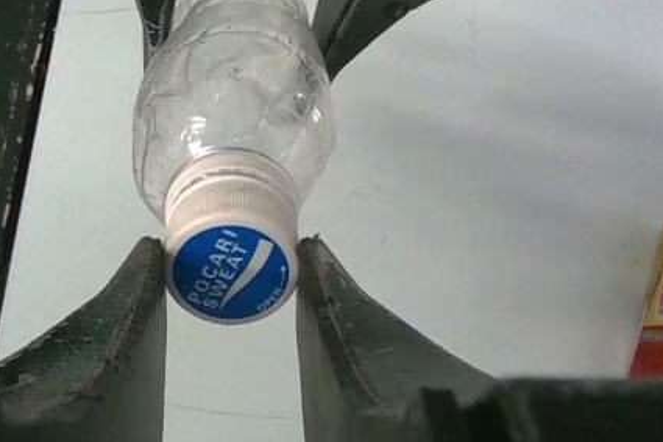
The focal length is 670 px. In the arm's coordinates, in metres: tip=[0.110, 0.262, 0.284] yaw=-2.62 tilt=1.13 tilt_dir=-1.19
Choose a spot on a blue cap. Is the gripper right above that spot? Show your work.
Blue cap: at (231, 274)
Going straight down, the gripper lands at: (233, 250)
Gap right in the image ≈ -0.003 m
Gap up in the image ≈ -0.006 m
Image right, in the arm's axes = (cos(yaw), sin(yaw)) = (cos(-2.62), sin(-2.62)) = (-0.867, -0.498)
Image up, in the arm's axes = (-sin(yaw), cos(yaw)) = (0.498, -0.867)
Move = gap right · image right + gap up · image up = -0.003 · (-0.867, -0.498) + (-0.006) · (0.498, -0.867) = (0.000, 0.007) m
New position = tip + move = (0.110, 0.262) + (0.000, 0.007) = (0.110, 0.269) m
Length of the move = √(0.000² + 0.007²) = 0.007 m
Lined up (within 0.02 m)? 0.007 < 0.02, so yes
